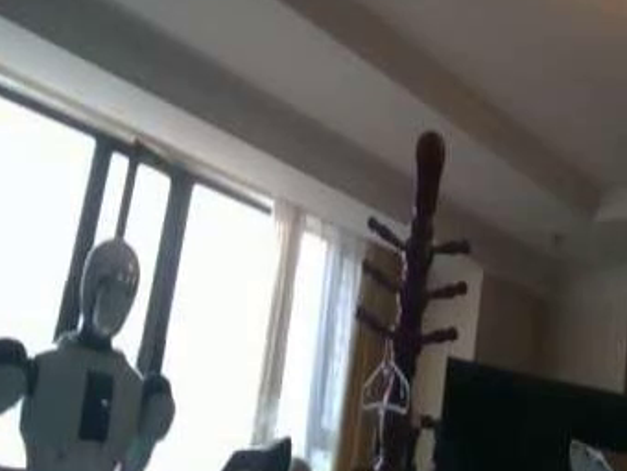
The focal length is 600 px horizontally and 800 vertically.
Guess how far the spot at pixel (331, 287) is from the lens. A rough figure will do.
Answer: roughly 215 in
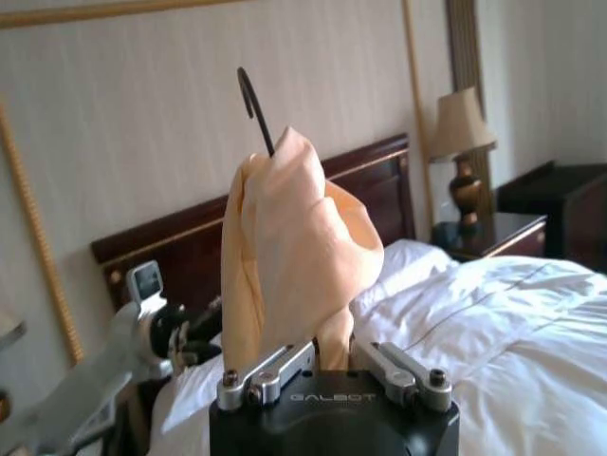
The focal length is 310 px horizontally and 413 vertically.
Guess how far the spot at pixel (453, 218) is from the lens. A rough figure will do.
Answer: roughly 97 in
